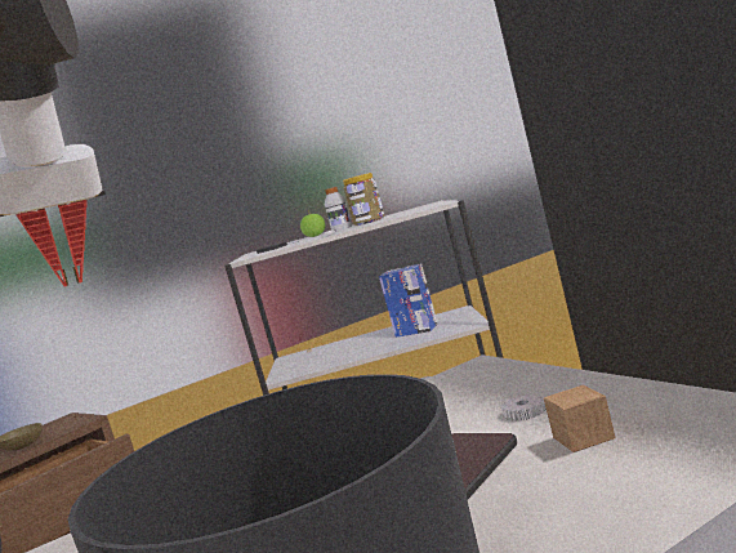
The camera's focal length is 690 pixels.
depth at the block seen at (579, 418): 20.4 inches
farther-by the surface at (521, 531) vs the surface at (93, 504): 2.4 inches
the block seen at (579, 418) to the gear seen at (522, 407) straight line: 3.8 inches
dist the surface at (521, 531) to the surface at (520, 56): 24.4 inches
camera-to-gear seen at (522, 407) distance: 24.1 inches
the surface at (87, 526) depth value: 14.0 inches
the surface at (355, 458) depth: 18.3 inches
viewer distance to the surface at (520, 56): 34.0 inches
